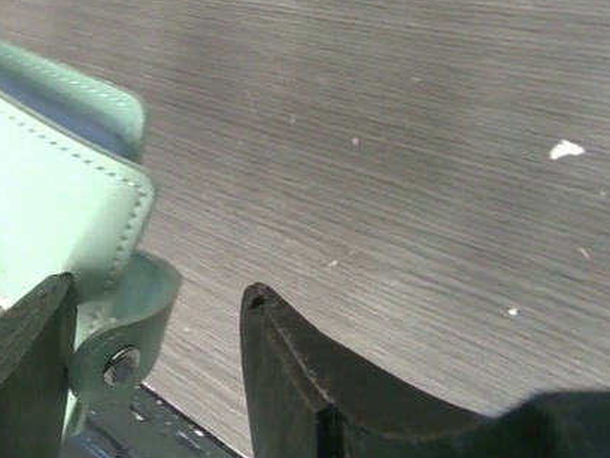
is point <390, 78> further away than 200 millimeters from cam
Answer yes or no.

Yes.

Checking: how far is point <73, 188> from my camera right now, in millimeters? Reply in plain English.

The camera sees point <73, 188> at a depth of 133 millimeters.

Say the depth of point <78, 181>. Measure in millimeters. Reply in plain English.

In this image, the depth of point <78, 181> is roughly 132 millimeters.

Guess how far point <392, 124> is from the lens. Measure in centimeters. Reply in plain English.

The range from the camera to point <392, 124> is 28.8 centimeters.

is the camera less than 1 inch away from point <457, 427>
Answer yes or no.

No.

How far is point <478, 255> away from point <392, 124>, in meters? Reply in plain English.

The straight-line distance between point <478, 255> and point <392, 124> is 0.064 meters.

